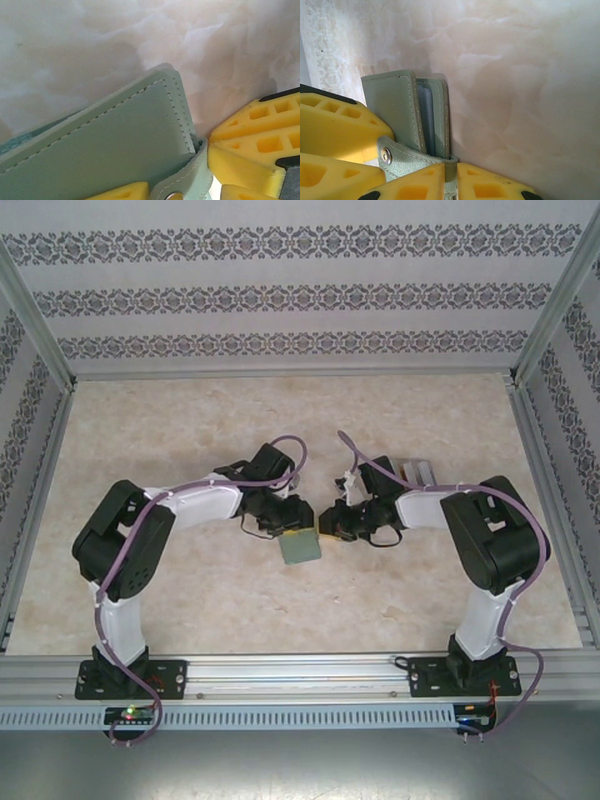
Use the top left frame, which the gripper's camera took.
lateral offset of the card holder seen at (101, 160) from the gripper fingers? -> Left 0.028 meters
